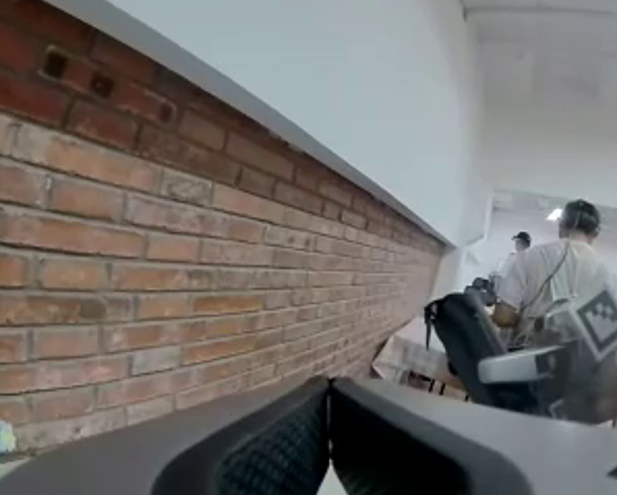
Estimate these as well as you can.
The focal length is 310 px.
[request] How far away from the viewer does the surface at <537, 179> sit?
[1] 2.5 metres [2] 1.4 metres
[reply] 1
[request] Figure out the depth difference between the surface at <518, 110> and the closer surface at <195, 206>
[1] 1.0 metres [2] 7.4 metres [3] 2.0 metres [4] 3.8 metres
[reply] 3
[request] Which of these two is further from the camera: the surface at <545, 11>, the surface at <520, 129>?
[1] the surface at <520, 129> [2] the surface at <545, 11>
[reply] 1
[request] How much distance separates the camera from the surface at <435, 369>?
[1] 0.9 metres [2] 1.7 metres
[reply] 2
[request] From where this photo was taken, how far away is the surface at <524, 146>?
[1] 2.6 metres [2] 1.3 metres [3] 5.3 metres
[reply] 1
